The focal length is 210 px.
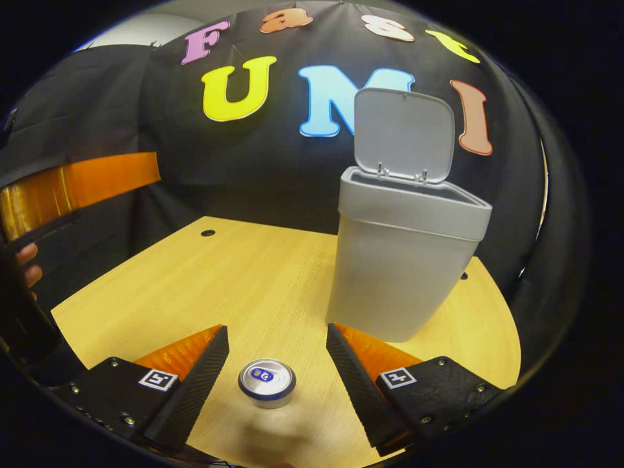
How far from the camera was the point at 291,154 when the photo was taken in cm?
58.2

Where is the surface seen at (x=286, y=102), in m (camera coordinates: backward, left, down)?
(-0.504, 0.056, -0.452)

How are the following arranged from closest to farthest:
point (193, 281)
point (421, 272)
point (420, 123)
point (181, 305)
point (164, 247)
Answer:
point (421, 272) → point (420, 123) → point (181, 305) → point (193, 281) → point (164, 247)

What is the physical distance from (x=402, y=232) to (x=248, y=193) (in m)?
0.585

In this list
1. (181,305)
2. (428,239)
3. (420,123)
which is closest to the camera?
(428,239)

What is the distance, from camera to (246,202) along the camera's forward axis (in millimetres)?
697

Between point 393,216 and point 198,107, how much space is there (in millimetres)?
780

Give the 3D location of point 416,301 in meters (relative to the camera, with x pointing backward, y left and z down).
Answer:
(-0.247, -0.150, 0.103)

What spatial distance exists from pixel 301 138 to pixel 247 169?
0.218 metres

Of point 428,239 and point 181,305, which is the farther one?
point 181,305

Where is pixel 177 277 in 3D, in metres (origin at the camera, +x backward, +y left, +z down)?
(-0.401, 0.314, 0.116)

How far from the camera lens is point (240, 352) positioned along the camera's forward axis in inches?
10.26

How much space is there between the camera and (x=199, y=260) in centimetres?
47.3

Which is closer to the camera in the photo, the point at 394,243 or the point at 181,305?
the point at 394,243

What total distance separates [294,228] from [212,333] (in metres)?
0.598

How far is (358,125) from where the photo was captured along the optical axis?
1.077ft

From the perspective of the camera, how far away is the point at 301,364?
0.838 ft

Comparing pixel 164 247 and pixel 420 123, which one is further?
pixel 164 247

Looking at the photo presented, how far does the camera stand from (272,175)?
629 millimetres

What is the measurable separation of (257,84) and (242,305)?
71.5cm

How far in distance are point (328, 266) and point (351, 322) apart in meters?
0.224

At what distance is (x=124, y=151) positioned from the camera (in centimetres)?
57.3

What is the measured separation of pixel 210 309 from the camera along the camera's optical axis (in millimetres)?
333
